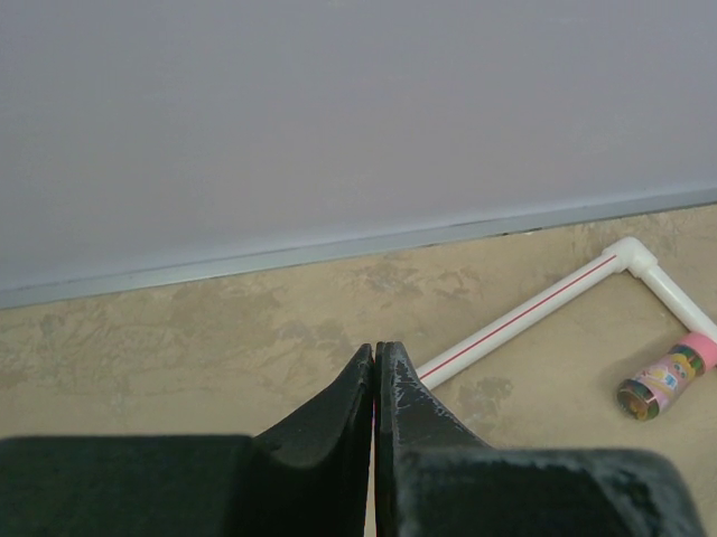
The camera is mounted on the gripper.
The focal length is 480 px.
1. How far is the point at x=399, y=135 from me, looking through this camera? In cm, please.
46.1
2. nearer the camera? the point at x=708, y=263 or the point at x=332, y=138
point at x=332, y=138
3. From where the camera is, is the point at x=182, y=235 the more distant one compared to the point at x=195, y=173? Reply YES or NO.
YES.
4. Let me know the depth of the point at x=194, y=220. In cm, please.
51.0
